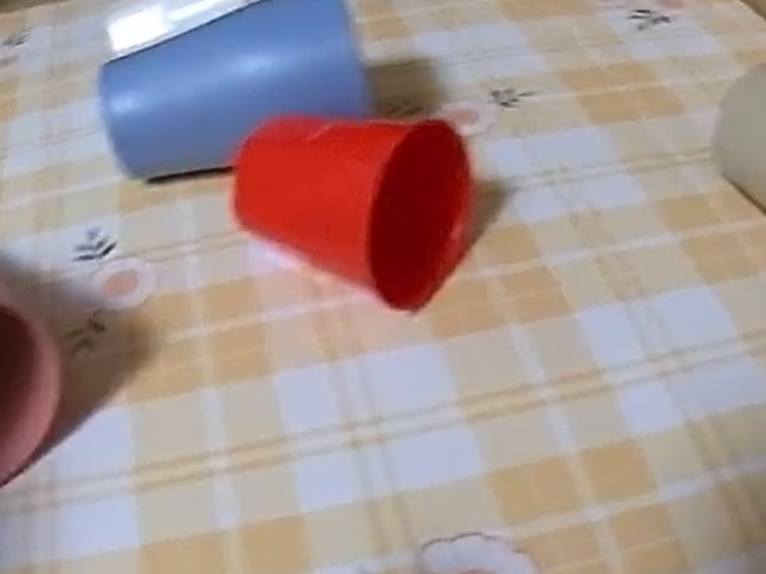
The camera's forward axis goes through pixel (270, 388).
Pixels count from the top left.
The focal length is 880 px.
position of the red cup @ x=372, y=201 wrt camera, x right, y down, z forward, units mm? -> 34, -54, 262
